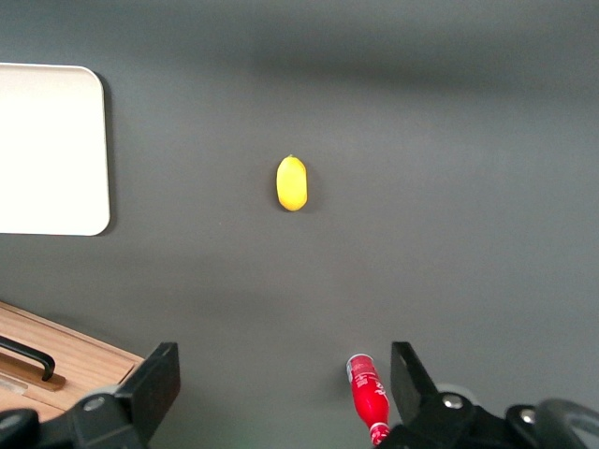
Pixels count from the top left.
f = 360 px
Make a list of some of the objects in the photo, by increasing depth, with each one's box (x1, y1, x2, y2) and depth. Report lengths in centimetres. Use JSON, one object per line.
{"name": "red bottle", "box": [346, 354, 389, 445], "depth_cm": 51.6}
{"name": "yellow mango", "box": [276, 155, 308, 211], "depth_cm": 55.5}
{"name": "wooden box", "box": [0, 302, 143, 421], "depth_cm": 57.3}
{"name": "white tray", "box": [0, 64, 110, 236], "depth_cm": 58.1}

